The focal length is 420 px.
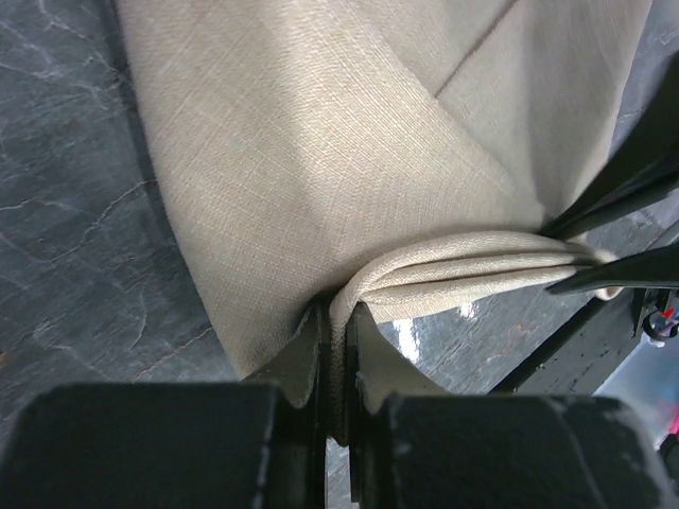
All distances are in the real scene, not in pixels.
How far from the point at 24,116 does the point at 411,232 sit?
12.2 cm

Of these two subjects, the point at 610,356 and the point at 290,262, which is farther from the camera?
the point at 610,356

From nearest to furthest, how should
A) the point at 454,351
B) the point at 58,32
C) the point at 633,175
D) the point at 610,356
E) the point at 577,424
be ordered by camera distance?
the point at 577,424
the point at 58,32
the point at 633,175
the point at 454,351
the point at 610,356

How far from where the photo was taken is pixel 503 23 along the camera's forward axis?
0.524 ft

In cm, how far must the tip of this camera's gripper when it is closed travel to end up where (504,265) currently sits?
7.7

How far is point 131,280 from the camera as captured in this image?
0.118m

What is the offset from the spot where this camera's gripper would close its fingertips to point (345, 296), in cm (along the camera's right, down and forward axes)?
(0.2, -0.5, -1.1)

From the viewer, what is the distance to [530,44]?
173mm

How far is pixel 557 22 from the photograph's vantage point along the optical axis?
0.179m

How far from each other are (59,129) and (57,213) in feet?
0.067

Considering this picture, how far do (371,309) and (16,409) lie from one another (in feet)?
0.356

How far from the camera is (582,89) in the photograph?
20.2 centimetres

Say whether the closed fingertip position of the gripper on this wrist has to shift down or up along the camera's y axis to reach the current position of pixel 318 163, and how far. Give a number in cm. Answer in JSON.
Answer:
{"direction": "up", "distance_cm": 4.9}

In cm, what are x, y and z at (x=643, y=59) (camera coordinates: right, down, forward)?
(17.6, -11.6, 24.4)

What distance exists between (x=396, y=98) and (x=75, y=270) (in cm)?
11.1

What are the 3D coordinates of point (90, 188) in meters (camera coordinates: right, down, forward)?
(-0.064, -0.017, 0.104)

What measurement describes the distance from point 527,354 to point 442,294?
0.547ft

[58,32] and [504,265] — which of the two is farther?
[504,265]

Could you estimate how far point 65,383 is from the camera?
0.117m

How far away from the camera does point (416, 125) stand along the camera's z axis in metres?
0.152

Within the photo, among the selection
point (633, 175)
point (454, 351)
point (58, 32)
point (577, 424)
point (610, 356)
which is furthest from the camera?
point (610, 356)

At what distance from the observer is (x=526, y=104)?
0.184 m

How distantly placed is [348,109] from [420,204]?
0.158 ft

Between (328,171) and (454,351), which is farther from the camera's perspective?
(454,351)

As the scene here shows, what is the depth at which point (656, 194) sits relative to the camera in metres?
0.170

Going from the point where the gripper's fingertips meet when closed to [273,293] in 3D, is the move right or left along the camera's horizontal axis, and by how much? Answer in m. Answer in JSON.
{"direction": "left", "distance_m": 0.022}

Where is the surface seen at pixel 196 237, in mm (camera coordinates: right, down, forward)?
(-43, -6, 120)
